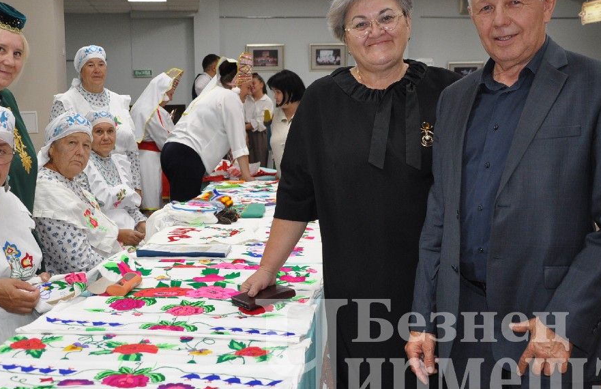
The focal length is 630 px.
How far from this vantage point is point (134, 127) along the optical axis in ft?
17.4

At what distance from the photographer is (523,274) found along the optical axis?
1371 millimetres

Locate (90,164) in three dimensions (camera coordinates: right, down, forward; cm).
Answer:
(-113, -16, 336)

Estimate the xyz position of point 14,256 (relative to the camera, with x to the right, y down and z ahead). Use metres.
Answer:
(-0.92, 0.20, 2.01)

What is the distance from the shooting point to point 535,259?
136 cm

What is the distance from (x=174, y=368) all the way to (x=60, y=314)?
48 centimetres

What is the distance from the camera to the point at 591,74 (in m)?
1.33

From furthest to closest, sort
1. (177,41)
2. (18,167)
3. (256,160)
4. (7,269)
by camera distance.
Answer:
(177,41) → (256,160) → (18,167) → (7,269)

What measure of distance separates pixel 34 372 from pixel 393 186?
941 millimetres

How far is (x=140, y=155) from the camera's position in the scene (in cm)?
556

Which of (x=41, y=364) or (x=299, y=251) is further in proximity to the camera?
(x=299, y=251)

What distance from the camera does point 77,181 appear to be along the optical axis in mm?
2857

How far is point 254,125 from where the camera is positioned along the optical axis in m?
7.79

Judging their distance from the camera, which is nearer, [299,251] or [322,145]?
[322,145]

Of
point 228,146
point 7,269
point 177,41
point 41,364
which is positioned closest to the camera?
point 41,364

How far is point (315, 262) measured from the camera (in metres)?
2.17

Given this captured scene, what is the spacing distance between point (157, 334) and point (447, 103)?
2.89 ft

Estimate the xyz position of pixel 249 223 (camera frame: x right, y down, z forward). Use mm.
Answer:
(-233, 131, 2875)

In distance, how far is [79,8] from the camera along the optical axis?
39.2ft

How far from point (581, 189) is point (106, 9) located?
12.2 meters

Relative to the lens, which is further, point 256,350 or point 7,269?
point 7,269

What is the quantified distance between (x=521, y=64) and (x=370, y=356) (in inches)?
32.6

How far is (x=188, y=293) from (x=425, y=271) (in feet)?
2.11
